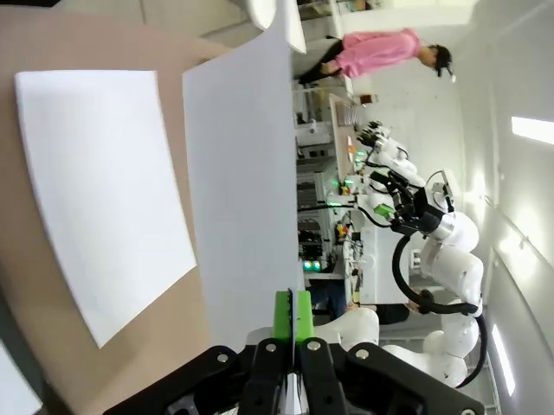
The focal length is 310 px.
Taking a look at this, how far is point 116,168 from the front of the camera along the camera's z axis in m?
0.328

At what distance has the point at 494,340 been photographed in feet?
9.869

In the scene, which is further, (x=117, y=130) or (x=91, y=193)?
(x=117, y=130)

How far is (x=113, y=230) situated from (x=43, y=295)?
11.5 cm

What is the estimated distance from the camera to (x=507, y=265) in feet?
9.272

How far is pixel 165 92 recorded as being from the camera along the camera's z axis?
0.411 metres

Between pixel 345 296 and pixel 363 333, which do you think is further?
pixel 345 296

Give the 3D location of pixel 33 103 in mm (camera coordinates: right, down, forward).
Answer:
(-228, -102, 219)

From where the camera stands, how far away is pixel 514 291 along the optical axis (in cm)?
260.6

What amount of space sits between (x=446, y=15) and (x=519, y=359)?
391.4cm

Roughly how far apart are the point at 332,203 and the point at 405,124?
2886 millimetres

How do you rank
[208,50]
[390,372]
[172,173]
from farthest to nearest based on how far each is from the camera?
[208,50] → [172,173] → [390,372]

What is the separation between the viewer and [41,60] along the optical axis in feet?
0.718

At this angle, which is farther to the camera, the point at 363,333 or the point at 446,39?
the point at 446,39

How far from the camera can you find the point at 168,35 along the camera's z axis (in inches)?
16.05

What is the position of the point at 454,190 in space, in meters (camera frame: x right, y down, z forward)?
(0.386, -0.044, 0.596)

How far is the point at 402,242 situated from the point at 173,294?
542 millimetres

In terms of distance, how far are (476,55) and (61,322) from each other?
4261 mm

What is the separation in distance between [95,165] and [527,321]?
3.525 meters

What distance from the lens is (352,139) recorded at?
2.594 metres

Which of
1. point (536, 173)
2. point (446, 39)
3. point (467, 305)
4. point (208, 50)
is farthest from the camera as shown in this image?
point (446, 39)

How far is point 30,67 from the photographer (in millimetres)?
209

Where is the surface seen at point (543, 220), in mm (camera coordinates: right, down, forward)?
(2357, 87, 2024)
